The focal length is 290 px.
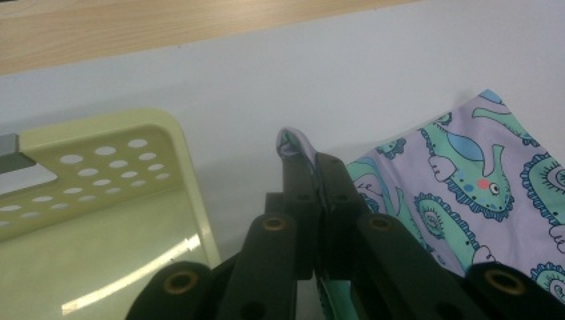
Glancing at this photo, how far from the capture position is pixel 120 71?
230 millimetres

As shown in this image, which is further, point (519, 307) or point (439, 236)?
point (439, 236)

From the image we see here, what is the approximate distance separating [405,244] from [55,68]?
273 mm

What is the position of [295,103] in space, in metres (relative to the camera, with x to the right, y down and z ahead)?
(0.012, -0.047, 0.244)

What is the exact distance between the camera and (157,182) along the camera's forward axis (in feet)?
0.607

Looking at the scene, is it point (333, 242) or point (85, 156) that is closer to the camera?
point (333, 242)

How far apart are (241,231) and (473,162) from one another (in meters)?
0.198

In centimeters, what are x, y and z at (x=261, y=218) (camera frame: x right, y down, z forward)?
(-0.5, 1.5, 7.6)

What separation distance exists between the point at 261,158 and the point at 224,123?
1.61 inches

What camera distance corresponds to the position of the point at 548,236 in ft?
0.717

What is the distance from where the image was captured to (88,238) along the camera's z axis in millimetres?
182

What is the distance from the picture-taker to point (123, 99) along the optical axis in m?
0.222

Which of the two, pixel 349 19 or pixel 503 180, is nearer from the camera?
pixel 503 180

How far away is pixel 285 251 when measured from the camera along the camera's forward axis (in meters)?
0.063

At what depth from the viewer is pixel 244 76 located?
0.246m

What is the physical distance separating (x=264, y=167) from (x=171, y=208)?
72 mm

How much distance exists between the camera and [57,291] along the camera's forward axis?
17.0cm
